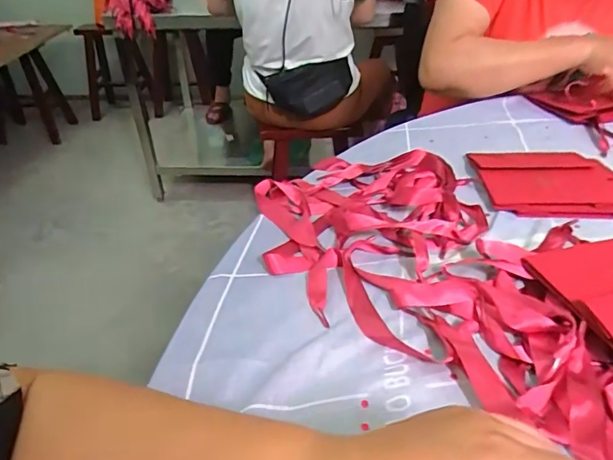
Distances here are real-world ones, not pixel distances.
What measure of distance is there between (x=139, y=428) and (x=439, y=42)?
0.749m

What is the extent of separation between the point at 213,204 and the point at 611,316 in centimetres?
195.0

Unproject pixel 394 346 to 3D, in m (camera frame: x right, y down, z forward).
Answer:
(0.069, 0.093, 0.370)

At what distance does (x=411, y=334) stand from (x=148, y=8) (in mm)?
1850

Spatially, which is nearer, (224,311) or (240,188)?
(224,311)

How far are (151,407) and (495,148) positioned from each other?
0.573 metres

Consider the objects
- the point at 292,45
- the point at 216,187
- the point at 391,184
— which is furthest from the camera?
the point at 216,187

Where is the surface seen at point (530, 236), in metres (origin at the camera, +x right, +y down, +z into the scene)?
(0.235, 0.007, 0.492)

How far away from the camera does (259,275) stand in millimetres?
453

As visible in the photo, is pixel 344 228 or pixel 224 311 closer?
pixel 224 311

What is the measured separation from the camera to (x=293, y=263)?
0.462m

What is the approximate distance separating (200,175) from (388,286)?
1.875m

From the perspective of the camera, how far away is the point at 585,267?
0.420m

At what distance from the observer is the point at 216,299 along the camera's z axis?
0.427m

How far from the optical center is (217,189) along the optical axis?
2.278 meters

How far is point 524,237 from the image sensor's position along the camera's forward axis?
495 millimetres

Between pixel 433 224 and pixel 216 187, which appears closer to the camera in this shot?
pixel 433 224

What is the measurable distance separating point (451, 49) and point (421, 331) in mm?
569

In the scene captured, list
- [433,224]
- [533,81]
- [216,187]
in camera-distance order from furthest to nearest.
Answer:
[216,187]
[533,81]
[433,224]

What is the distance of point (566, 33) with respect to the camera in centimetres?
76.8

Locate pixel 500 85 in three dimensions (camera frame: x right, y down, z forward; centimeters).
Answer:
(32.6, -24.4, 78.3)

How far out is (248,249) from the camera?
0.480m

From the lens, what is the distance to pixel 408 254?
47.0 cm
